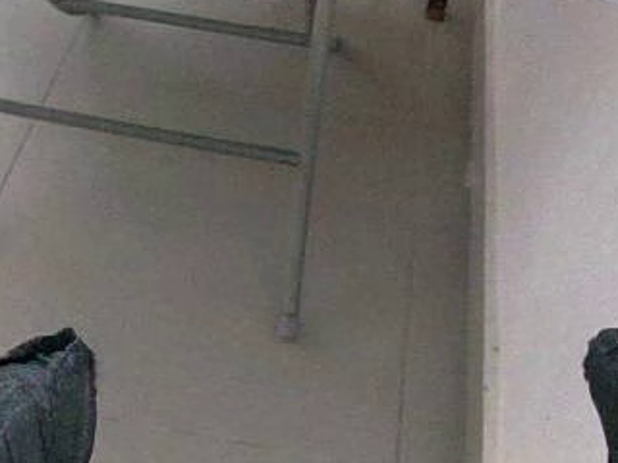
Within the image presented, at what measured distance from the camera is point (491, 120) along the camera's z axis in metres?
0.991

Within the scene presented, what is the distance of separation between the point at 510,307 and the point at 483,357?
73mm

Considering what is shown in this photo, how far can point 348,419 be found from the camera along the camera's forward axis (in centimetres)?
85.7

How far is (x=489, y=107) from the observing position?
101.7cm

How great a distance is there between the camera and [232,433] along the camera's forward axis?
2.725 ft

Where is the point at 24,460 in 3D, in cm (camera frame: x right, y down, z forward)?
(-2.9, 2.3, 7.7)

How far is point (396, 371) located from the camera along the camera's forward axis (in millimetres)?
896

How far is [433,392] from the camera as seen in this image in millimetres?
888

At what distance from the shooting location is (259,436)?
83.3 cm

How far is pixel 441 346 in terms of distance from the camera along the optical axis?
36.34 inches

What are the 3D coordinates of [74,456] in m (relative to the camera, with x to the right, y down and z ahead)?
(-0.029, 0.028, 0.095)

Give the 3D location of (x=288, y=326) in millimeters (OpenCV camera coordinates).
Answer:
(-24, 112, 905)

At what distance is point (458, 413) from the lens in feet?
2.878
